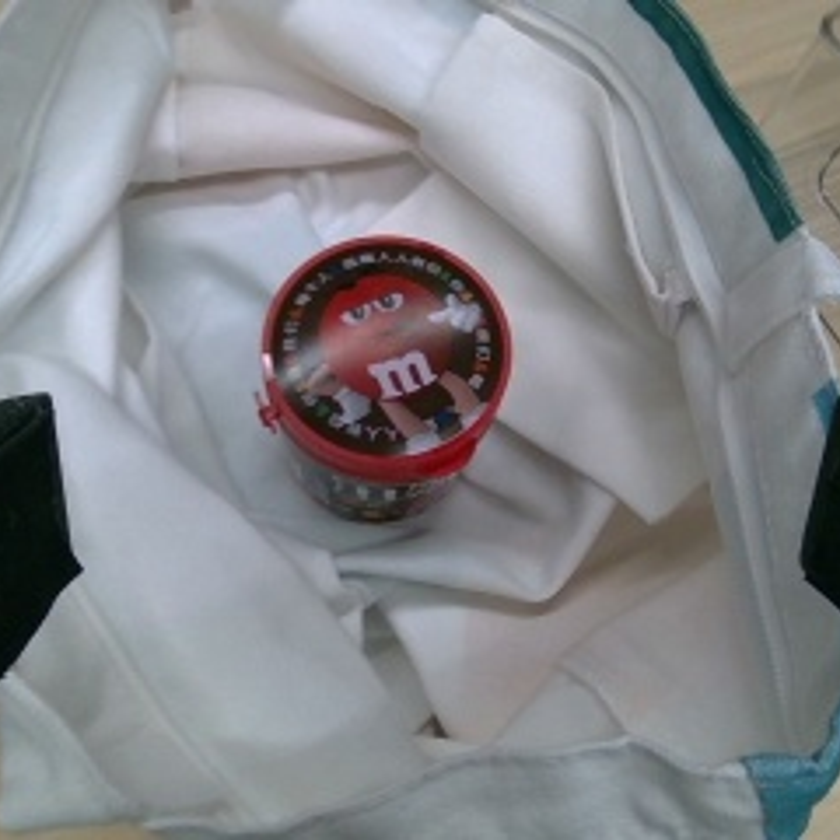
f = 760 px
Prompt: Would a 2 cm slot accommodate the round red candy tin at pixel (x=383, y=330) widthwise?
Response: no

